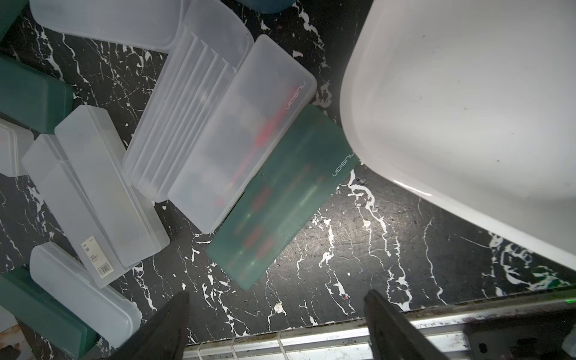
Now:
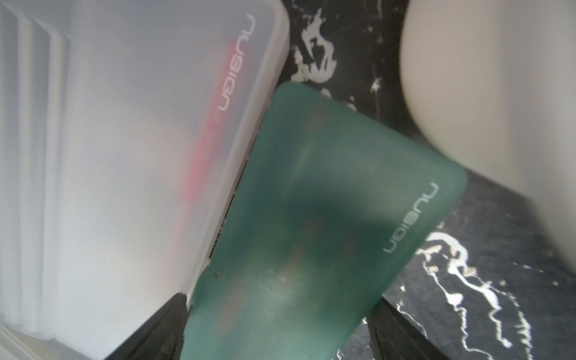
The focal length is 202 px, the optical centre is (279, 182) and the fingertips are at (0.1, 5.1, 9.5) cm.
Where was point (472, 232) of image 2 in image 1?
[378, 191]
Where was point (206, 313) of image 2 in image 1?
[252, 194]
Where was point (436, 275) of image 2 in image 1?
[360, 208]
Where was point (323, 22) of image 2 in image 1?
[329, 85]
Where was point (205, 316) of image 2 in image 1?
[251, 196]
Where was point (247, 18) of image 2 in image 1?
[303, 82]
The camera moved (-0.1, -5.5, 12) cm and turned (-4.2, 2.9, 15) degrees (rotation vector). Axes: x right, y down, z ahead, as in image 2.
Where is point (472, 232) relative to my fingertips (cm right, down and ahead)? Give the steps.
Match in image 1: (378, 191)
Lens distortion: small
Corrected for the turn = (378, 191) rotated by (4.2, -2.9, -15) degrees = (363, 152)
Shift in x = 363 - 472 = -109 px
Pixels from centre = 363 - 279 = 84 px
Depth = (focal length * move right - pixels from centre * move ahead) / shift = (202 * (-0.1) - 84 * 12) / (-109) = (-20.2 - 1008) / (-109) = -1028.2 / (-109) = 9.4 cm
Right of the camera ≈ 9.1 cm
Down from the camera ≈ 2.2 cm
From the fingertips = (right, down, depth) - fingertips = (9.1, 2.2, 9.4) - (0.1, 5.1, 9.5) = (9.0, -2.9, -0.1) cm
Between the fingers? no
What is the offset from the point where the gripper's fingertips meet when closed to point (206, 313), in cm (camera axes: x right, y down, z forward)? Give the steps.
Match in image 1: (252, 194)
Lens distortion: small
Corrected for the turn = (252, 194) rotated by (4.2, -2.9, -15) degrees = (244, 187)
Shift in y = 187 - 313 = -126 px
Pixels from centre = 187 - 182 = 5 px
Depth = (focal length * move down - pixels from centre * move ahead) / shift = (202 * (-5.5) - 5 * 12) / (-126) = (-1111 - 60) / (-126) = -1171 / (-126) = 9.3 cm
Right of the camera ≈ -3.3 cm
Down from the camera ≈ 5.6 cm
From the fingertips = (right, down, depth) - fingertips = (-3.3, 5.6, 9.3) - (0.1, 5.1, 9.5) = (-3.4, 0.5, -0.2) cm
Between the fingers? maybe
